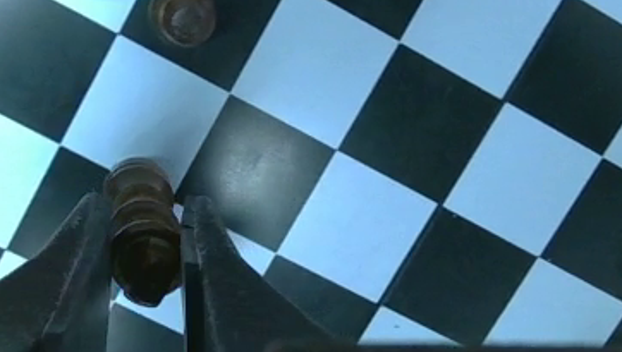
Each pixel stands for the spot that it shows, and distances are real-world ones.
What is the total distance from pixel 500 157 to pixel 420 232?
1.13 inches

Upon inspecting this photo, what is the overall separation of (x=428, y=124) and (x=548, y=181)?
0.122 ft

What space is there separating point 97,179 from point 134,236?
63 millimetres

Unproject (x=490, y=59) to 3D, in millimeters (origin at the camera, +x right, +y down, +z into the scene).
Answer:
(45, -30, 198)

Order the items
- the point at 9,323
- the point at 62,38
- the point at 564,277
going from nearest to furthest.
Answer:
1. the point at 9,323
2. the point at 62,38
3. the point at 564,277

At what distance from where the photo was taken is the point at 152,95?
0.591ft

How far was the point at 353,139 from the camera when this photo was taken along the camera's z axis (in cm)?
19.5

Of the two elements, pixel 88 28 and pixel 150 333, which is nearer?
pixel 88 28

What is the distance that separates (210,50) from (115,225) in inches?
2.61

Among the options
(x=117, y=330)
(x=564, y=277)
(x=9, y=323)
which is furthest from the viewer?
(x=564, y=277)

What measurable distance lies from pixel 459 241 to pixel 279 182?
5.2 centimetres

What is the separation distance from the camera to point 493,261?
0.213m

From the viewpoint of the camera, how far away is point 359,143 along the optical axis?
19.6 centimetres

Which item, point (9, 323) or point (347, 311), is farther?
point (347, 311)

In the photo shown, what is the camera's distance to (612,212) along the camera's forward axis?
0.217 meters

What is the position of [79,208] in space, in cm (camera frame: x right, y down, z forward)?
(-4.2, 0.6, 12.9)

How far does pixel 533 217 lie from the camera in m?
0.212

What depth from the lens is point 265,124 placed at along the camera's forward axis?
7.43 inches

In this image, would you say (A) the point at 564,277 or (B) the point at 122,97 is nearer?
(B) the point at 122,97

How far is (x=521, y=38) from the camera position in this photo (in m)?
0.198

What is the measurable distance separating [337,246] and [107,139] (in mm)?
67

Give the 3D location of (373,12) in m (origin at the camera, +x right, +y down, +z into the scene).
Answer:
(0.015, -0.041, 0.187)

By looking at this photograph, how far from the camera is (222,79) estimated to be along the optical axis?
183 millimetres
